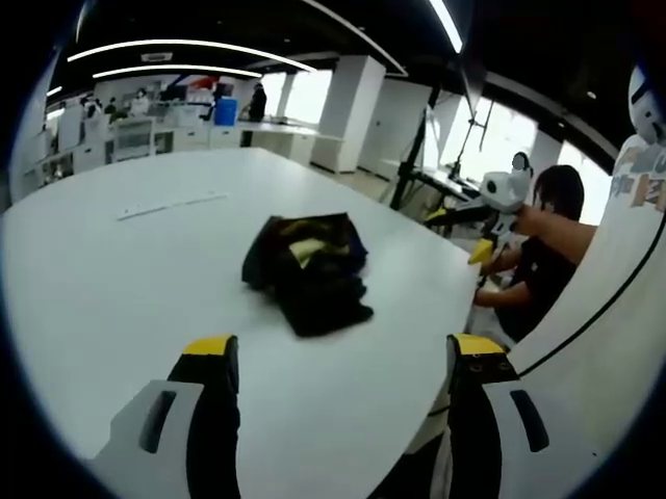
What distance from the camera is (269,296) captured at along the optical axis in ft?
0.892

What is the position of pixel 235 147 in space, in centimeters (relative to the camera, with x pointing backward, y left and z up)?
(-215.0, 121.3, 111.9)

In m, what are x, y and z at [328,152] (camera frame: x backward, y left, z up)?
(-4.066, 0.260, 1.810)

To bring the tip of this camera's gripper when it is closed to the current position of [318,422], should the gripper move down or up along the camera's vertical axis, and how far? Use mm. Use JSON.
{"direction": "down", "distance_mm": 113}

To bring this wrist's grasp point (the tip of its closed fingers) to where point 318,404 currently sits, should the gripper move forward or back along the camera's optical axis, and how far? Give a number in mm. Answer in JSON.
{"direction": "forward", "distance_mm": 46}

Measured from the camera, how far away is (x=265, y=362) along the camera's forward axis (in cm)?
19.4

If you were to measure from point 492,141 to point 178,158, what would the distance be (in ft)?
15.732

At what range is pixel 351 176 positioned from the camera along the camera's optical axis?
4370 millimetres

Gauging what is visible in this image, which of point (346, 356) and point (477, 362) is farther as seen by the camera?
point (346, 356)

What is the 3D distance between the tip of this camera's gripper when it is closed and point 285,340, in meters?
0.130

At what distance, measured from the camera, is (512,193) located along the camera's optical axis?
0.283 meters

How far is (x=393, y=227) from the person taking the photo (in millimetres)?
591

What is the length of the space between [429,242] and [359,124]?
4.151 meters

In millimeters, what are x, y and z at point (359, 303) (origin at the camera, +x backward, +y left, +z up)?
(-297, -25, -80)

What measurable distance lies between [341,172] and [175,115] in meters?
3.302

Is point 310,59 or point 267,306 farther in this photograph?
point 310,59

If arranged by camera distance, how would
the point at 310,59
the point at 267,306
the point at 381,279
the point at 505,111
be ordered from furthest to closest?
the point at 310,59 → the point at 505,111 → the point at 381,279 → the point at 267,306

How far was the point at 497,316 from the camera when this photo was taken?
653mm

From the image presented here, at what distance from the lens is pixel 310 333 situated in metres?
0.243

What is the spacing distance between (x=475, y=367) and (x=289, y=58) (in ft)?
21.572

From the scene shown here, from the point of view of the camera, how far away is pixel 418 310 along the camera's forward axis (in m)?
0.325

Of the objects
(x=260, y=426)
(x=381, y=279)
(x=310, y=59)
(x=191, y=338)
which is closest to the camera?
(x=260, y=426)

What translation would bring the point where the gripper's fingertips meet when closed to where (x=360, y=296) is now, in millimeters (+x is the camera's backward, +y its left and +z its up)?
(-186, -30, -24)

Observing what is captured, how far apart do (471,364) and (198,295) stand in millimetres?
286

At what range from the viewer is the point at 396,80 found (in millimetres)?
3892

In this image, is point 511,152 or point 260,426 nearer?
point 260,426

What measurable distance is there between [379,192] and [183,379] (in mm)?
3922
